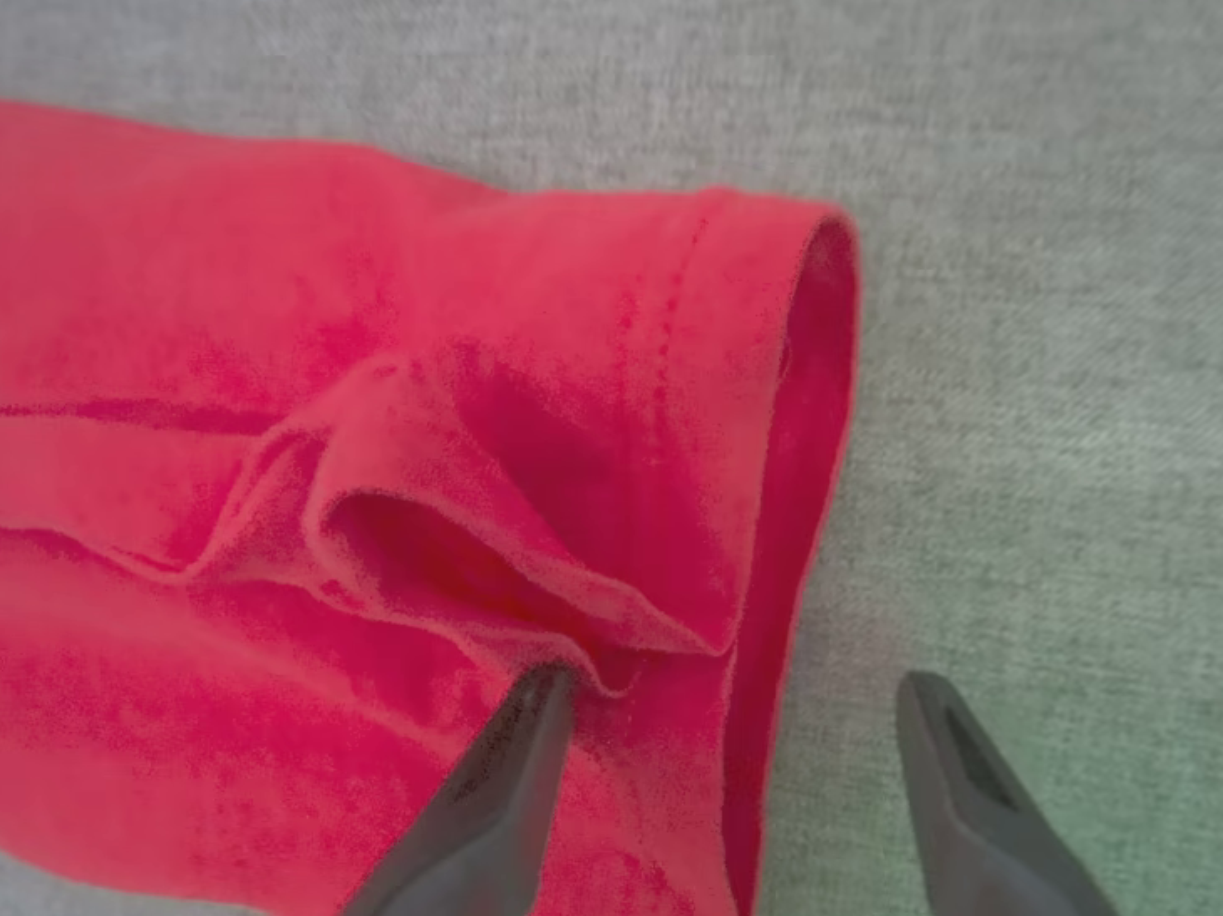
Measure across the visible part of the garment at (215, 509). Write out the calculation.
True span ≈ 12.0 cm
Endpoints: (167, 893), (262, 141)
Apparent span = sqrt((262 - 167)^2 + (893 - 141)^2) = 758 px
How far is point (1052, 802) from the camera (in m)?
0.104
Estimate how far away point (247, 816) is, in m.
0.128
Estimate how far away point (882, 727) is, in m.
0.108
